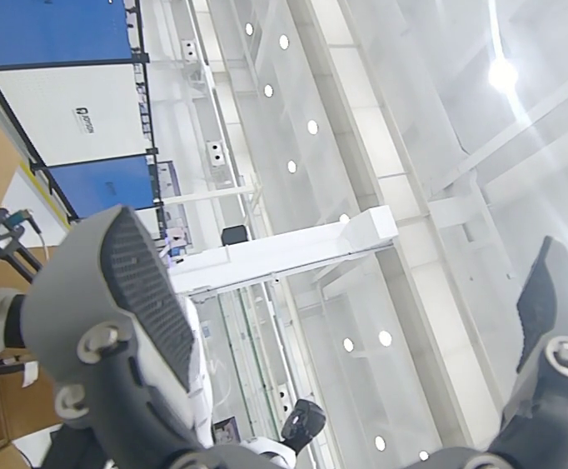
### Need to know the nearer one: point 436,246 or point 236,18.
Point 436,246

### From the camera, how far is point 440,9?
4.34 meters

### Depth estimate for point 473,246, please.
4.70 meters

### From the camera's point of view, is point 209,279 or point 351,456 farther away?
Point 351,456

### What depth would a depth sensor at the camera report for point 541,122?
3.66 meters

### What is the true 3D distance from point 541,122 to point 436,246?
1.97 meters

